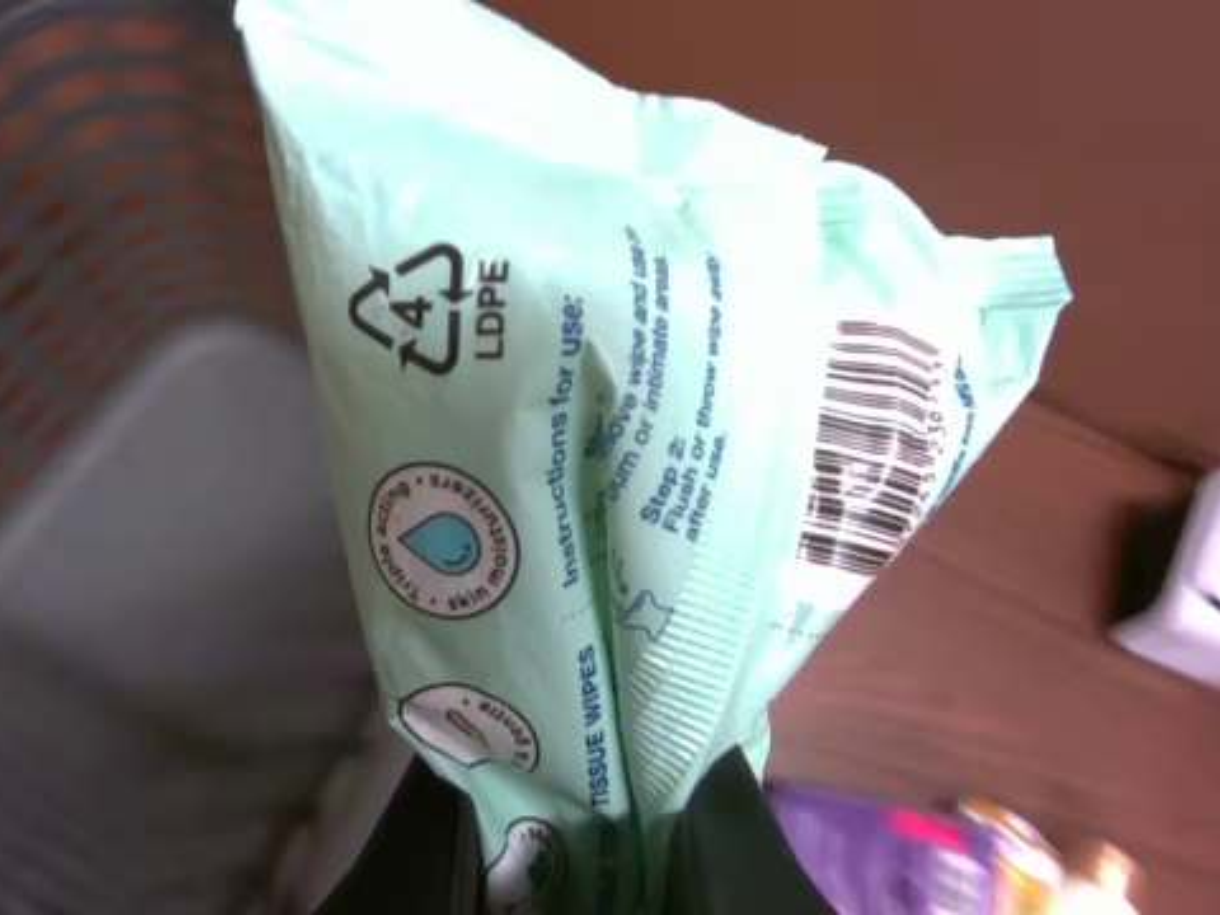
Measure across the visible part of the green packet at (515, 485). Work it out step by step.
Physical span ≈ 6.6 cm
Edge pixels: (411, 737), (674, 101)
Apparent span = √((674 − 411)² + (737 − 101)²) = 688 px
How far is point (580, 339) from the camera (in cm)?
6.2
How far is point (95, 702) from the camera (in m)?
0.434
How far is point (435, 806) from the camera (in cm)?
7.0
